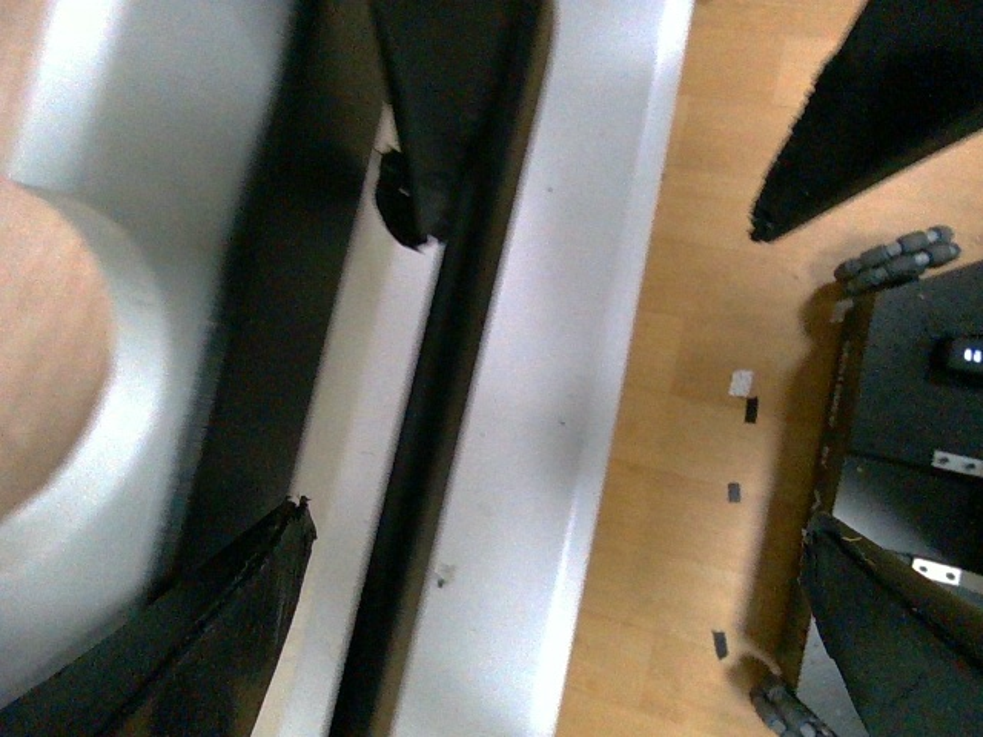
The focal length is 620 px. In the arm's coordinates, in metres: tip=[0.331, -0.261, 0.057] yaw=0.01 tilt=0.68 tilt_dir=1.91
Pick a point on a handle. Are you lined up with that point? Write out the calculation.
Handle: pixel (438, 399)
Spot straight below the gripper: (600, 472)
Gap right in the image ≈ -0.011 m
Gap up in the image ≈ 0.015 m
Image right, in the arm's axes = (cos(yaw), sin(yaw)) = (cos(0.01), sin(0.01)) = (1.000, 0.010)
Image up, in the arm's axes = (-sin(yaw), cos(yaw)) = (-0.010, 1.000)
Move = gap right · image right + gap up · image up = -0.011 · (1.000, 0.010) + 0.015 · (-0.010, 1.000) = (-0.011, 0.015) m
Goal = tip + move = (0.331, -0.261) + (-0.011, 0.015) = (0.320, -0.246) m
Length of the move = √((-0.011)² + 0.015²) = 0.019 m
Lined up (within 0.02 m)? 0.019 < 0.02, so yes
